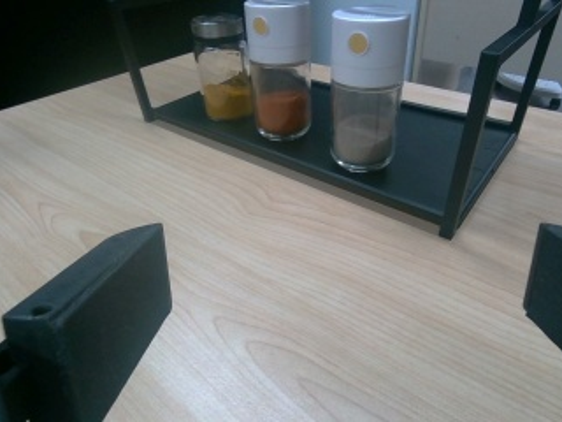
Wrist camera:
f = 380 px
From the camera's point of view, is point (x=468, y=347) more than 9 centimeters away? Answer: Yes.
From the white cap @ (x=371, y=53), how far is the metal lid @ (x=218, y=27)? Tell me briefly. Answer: Around 20.4 centimeters, point to point.
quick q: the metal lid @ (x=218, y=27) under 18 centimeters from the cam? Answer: No.
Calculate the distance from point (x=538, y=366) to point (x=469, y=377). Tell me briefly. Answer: It comes to 4.1 centimeters.
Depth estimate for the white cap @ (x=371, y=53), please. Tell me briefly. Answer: The camera is 29.5 centimeters from the white cap @ (x=371, y=53).
